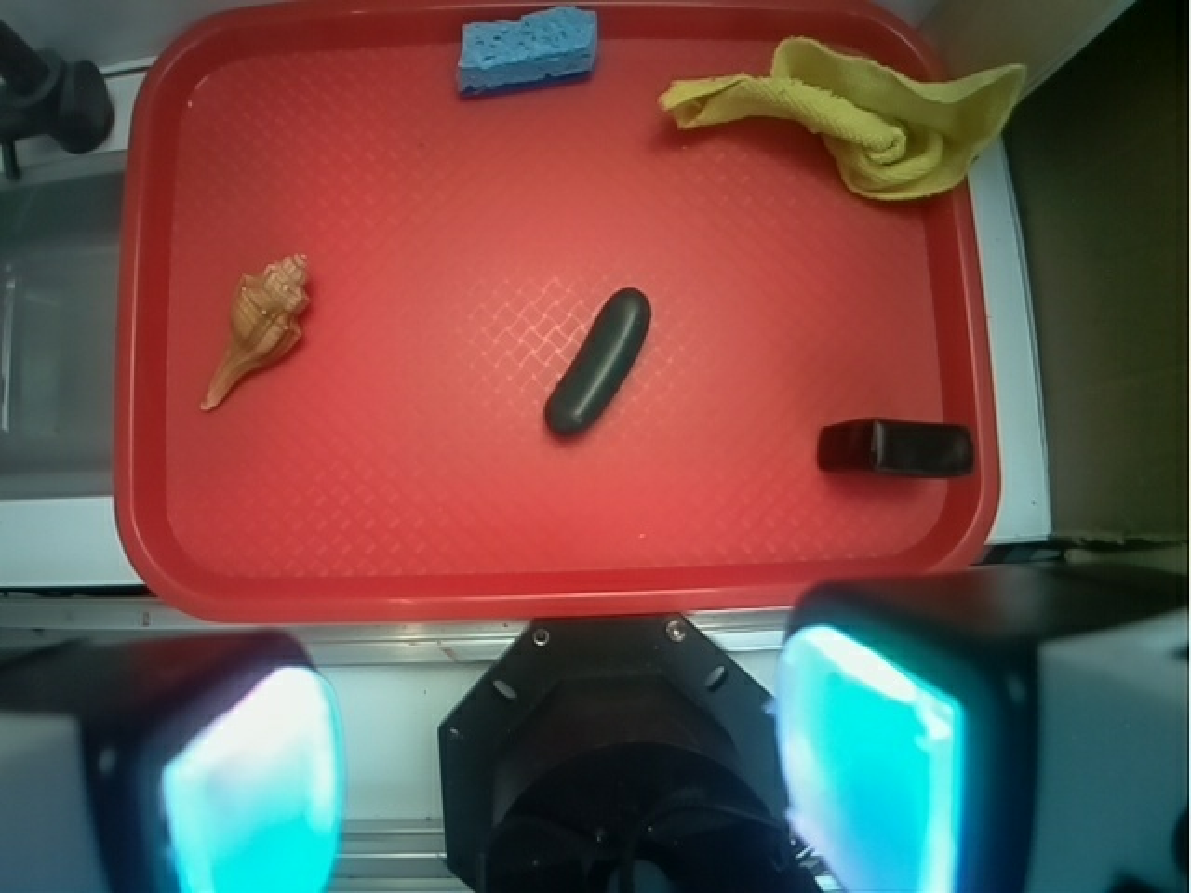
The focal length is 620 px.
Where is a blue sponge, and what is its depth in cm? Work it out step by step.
Pixel: (529, 45)
Edge pixels: (459, 63), (598, 37)
Span in the image = √((598 - 459)² + (63 - 37)²) = 141 px
True span ≈ 6.6 cm
Distance = focal length · true span / span in the image = 620 · 6.6 / 141 = 29.0 cm
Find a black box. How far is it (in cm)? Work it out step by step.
Pixel: (896, 447)
Edge pixels: (817, 448), (974, 448)
Span in the image = 974 - 817 = 157 px
True span ≈ 6.3 cm
Distance = focal length · true span / span in the image = 620 · 6.3 / 157 = 24.9 cm
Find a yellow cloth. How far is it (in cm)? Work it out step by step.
Pixel: (875, 112)
Edge pixels: (661, 96), (994, 137)
Span in the image = √((994 - 661)² + (137 - 96)²) = 336 px
True span ≈ 14.6 cm
Distance = focal length · true span / span in the image = 620 · 14.6 / 336 = 26.9 cm
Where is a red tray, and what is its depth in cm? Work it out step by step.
Pixel: (542, 570)
Edge pixels: (121, 311), (981, 311)
Span in the image = 981 - 121 = 860 px
True span ≈ 40.1 cm
Distance = focal length · true span / span in the image = 620 · 40.1 / 860 = 28.9 cm
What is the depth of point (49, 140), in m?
0.292
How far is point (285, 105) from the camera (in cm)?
29.2
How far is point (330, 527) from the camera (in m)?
0.280
